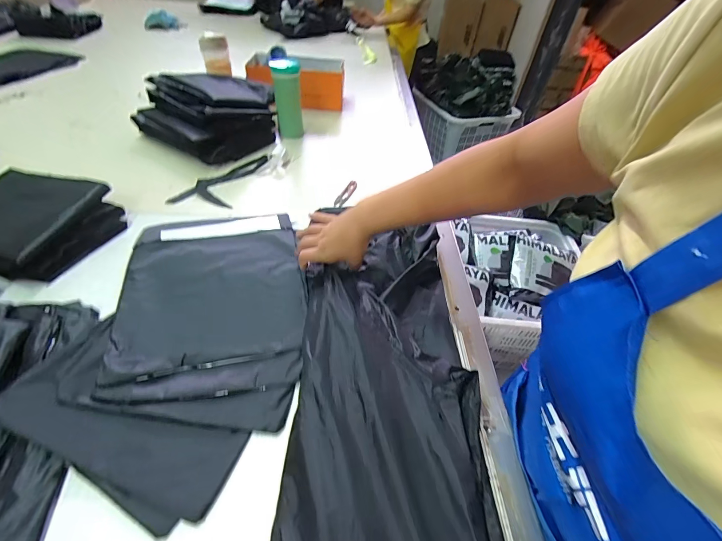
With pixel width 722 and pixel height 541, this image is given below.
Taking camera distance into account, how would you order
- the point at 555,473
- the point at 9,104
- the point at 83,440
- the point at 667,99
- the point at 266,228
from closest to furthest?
the point at 667,99, the point at 555,473, the point at 83,440, the point at 266,228, the point at 9,104

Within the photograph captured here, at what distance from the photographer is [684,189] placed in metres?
0.180

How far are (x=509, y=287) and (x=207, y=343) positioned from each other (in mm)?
1115

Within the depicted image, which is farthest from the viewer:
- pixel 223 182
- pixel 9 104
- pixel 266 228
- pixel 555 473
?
pixel 9 104

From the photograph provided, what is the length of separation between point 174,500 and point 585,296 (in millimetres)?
431

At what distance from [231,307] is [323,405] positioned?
0.238m

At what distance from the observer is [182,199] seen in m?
0.716

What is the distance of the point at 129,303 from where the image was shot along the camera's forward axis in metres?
0.499

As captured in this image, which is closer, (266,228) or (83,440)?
(83,440)

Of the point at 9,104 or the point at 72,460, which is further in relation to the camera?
the point at 9,104

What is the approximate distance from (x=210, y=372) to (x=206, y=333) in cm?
6.2

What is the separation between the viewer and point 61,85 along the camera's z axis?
1.039 metres

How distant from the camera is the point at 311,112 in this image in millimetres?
1096

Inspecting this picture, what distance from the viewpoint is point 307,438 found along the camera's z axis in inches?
13.82

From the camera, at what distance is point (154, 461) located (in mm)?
374

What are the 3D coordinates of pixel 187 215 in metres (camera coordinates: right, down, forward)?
(-0.358, -0.114, 0.686)

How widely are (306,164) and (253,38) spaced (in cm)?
136.7

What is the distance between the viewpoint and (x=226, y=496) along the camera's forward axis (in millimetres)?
356

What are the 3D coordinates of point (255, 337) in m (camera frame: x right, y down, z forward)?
(-0.153, 0.097, 0.484)

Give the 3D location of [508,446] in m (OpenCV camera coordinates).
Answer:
(0.182, 0.219, 0.412)

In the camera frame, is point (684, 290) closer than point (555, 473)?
Yes

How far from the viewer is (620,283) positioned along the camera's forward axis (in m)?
0.199

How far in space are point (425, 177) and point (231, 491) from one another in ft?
1.405
